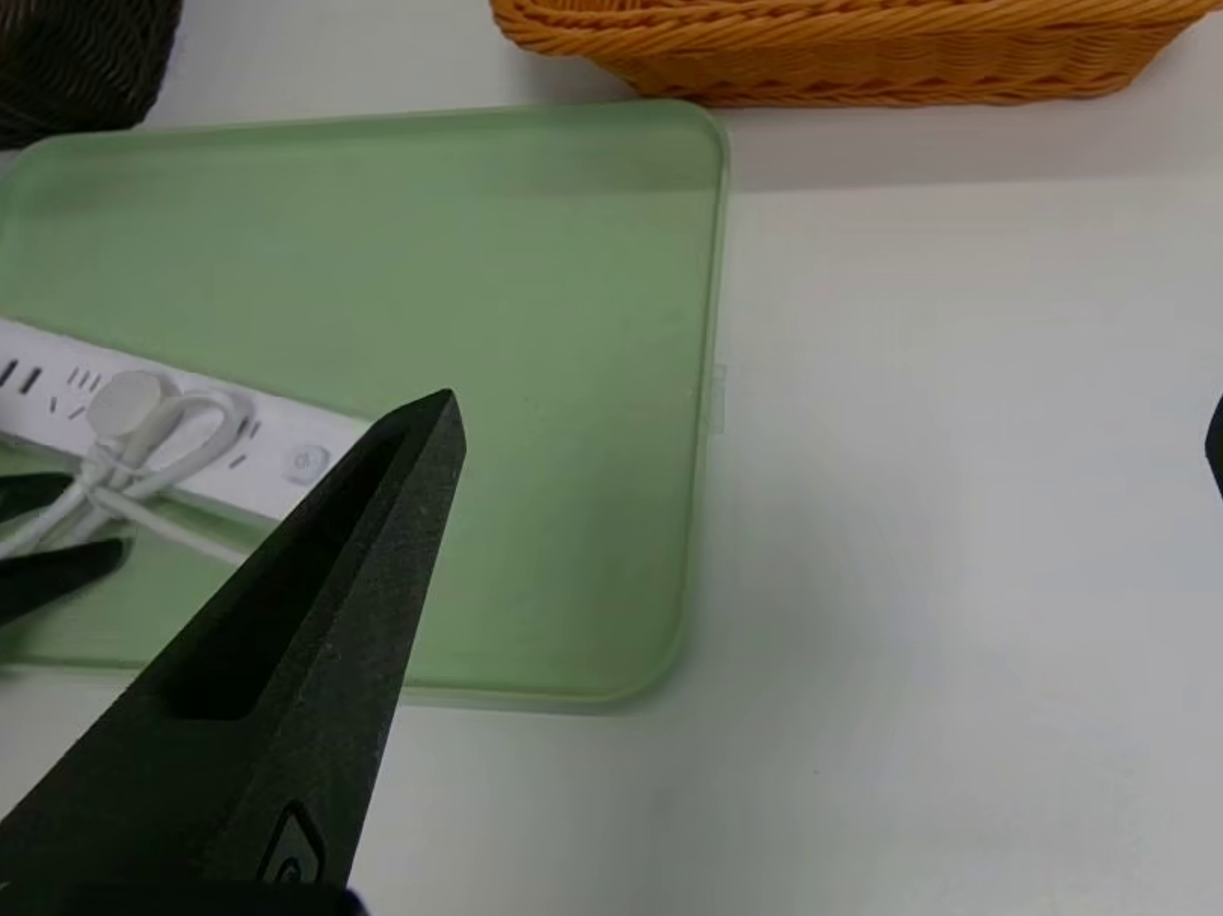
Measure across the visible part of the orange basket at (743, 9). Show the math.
Physical size ≈ 26.3 cm
Opposite edges: (494, 9), (1216, 9)
Size in the image = 1216 - 494 = 722 px
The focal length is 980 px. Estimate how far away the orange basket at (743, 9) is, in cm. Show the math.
Distance = focal length · physical size / size in the image = 980 · 26.3 / 722 = 35.7 cm
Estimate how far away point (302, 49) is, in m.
0.51
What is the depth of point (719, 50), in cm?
36.5
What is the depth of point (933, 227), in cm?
41.3
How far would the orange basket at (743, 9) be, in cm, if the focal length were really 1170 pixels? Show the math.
Distance = focal length · physical size / size in the image = 1170 · 26.3 / 722 = 42.6 cm
